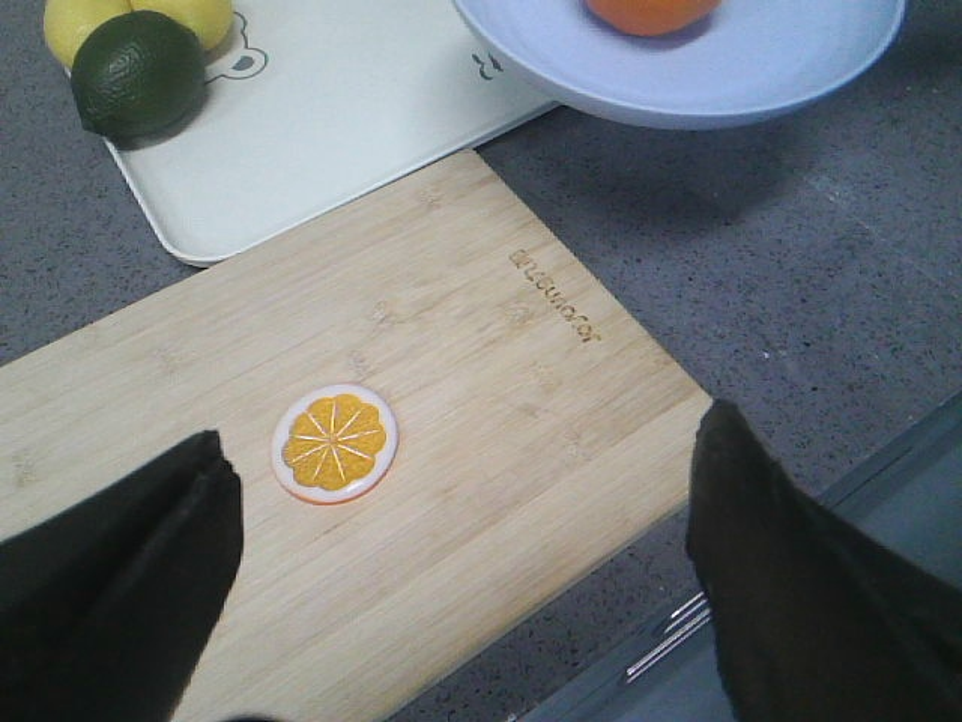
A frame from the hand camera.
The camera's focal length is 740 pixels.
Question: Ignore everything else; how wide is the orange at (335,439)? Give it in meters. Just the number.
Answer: 0.055

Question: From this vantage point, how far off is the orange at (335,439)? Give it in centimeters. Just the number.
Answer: 33.1

